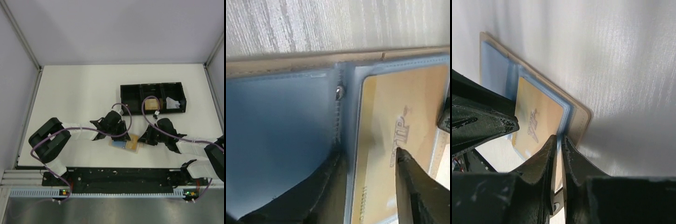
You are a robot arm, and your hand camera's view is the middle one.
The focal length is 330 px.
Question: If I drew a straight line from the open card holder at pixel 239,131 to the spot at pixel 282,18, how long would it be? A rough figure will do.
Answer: 4 centimetres

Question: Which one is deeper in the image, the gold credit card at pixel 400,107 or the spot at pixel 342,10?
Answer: The gold credit card at pixel 400,107

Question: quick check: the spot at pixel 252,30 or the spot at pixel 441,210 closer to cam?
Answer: The spot at pixel 441,210

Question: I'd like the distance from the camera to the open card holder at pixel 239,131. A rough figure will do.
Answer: 12 centimetres

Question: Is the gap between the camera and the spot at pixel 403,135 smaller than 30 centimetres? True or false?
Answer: True

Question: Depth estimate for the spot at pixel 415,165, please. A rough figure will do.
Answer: 12 centimetres

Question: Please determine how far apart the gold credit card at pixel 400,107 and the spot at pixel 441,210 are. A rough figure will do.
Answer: 8 centimetres

